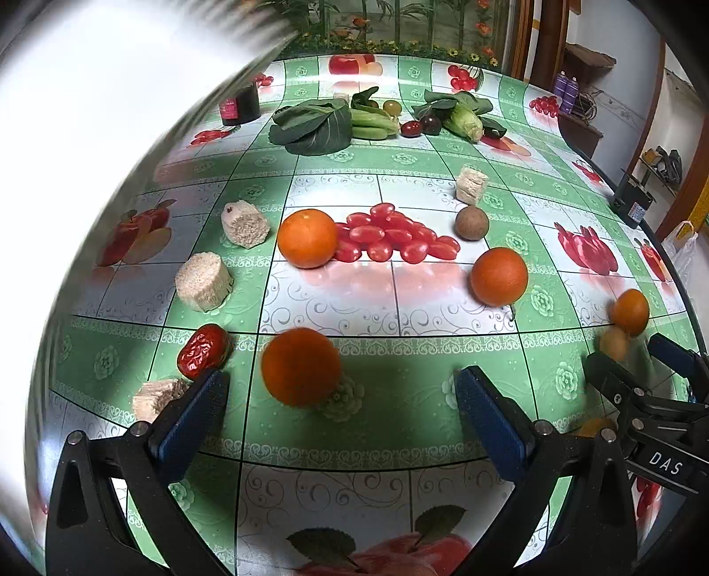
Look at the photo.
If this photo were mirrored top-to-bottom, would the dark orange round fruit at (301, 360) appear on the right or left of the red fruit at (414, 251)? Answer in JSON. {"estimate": "left"}
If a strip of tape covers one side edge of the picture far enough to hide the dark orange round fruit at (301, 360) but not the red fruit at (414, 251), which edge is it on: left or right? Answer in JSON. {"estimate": "left"}
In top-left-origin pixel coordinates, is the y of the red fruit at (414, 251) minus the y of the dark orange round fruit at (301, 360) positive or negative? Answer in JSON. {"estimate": "negative"}
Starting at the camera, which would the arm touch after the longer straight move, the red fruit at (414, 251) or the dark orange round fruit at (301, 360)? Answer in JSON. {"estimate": "the red fruit"}
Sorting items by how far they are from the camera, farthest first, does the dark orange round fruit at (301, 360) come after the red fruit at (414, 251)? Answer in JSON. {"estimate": "yes"}
